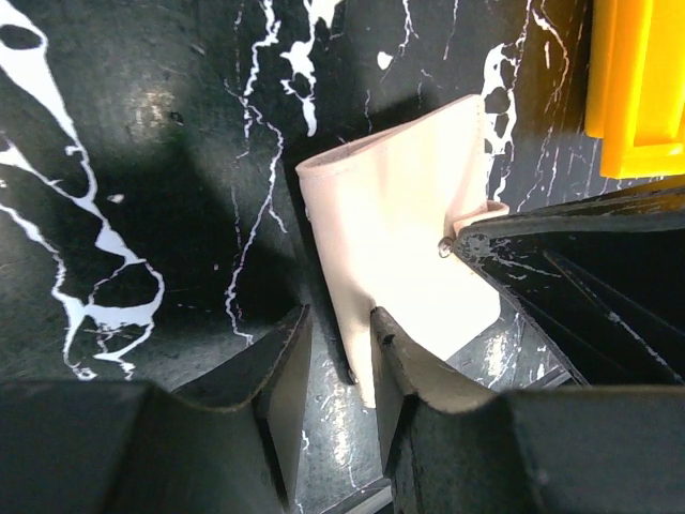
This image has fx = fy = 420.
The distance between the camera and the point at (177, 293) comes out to 4.9 inches.
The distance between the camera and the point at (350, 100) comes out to 5.3 inches.
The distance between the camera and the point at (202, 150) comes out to 4.5 inches.
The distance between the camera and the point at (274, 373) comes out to 3.3 inches.
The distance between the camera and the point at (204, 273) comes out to 5.0 inches.
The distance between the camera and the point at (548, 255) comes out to 4.8 inches.
